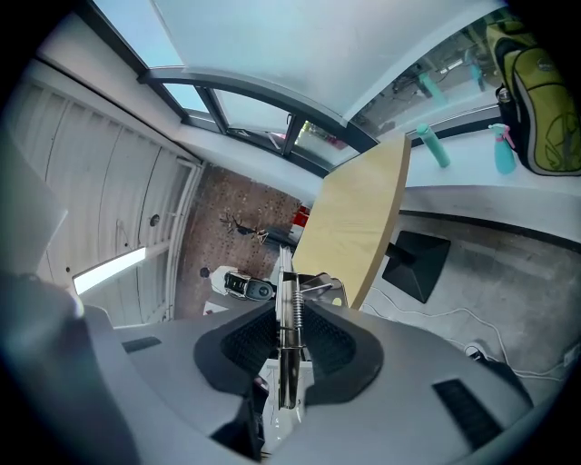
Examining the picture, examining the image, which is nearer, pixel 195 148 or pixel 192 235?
pixel 195 148

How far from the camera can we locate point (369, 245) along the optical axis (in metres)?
0.322

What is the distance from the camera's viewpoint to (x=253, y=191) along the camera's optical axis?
9.184ft

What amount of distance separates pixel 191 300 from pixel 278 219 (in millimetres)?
3161

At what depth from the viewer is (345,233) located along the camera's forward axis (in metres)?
0.447

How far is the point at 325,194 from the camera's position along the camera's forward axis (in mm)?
753

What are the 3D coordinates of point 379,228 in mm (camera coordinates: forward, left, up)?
(310, -218, 11)

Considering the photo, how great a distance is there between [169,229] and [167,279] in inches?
44.71

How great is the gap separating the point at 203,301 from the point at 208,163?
11.052 feet

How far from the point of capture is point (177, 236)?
93.82 inches

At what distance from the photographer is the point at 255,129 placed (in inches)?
57.26

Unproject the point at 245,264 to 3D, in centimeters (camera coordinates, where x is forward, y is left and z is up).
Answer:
(309.2, 108.8, -75.2)

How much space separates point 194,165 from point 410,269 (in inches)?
129.85

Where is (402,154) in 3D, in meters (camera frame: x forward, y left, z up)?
(0.281, -0.300, 0.211)

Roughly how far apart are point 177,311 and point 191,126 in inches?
173.58

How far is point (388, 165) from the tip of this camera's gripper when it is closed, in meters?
0.440

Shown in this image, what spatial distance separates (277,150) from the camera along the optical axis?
5.327 feet

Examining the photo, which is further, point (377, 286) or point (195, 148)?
point (195, 148)

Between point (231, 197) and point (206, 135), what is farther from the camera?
point (231, 197)

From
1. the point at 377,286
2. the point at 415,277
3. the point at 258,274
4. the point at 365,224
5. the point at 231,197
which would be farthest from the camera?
the point at 258,274

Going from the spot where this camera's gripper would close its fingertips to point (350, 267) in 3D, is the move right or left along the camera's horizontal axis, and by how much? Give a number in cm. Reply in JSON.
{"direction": "right", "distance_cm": 17.3}

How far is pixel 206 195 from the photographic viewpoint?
8.661ft

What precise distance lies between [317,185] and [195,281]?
3.518 m

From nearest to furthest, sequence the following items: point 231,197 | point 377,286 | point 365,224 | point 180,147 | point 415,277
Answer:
point 365,224 → point 415,277 → point 377,286 → point 180,147 → point 231,197

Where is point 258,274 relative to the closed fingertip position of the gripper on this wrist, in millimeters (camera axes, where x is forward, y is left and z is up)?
(3087, 805, -964)

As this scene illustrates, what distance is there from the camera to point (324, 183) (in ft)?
2.721

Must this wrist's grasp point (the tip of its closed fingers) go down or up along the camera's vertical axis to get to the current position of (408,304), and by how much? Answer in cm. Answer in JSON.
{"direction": "down", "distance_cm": 42.3}
